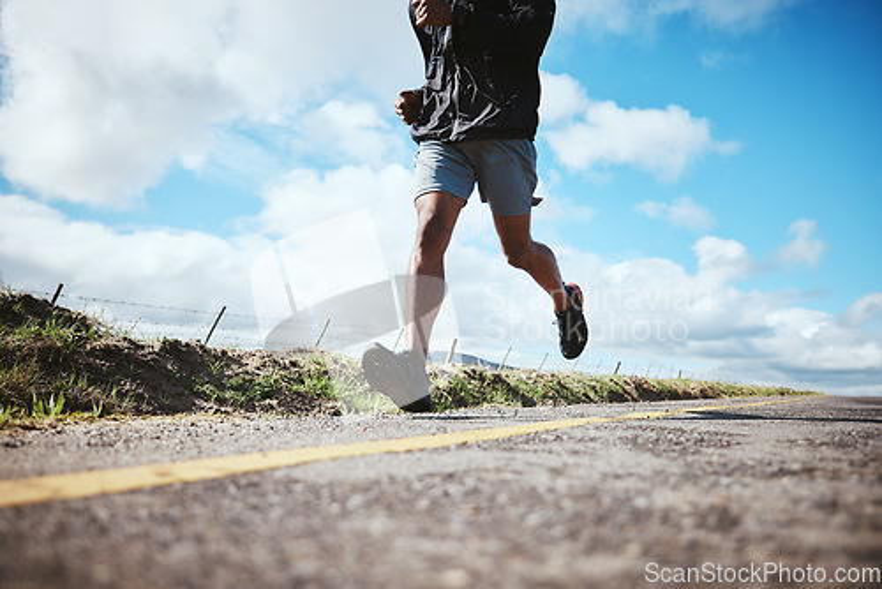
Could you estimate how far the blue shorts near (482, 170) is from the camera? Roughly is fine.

2.21 m.

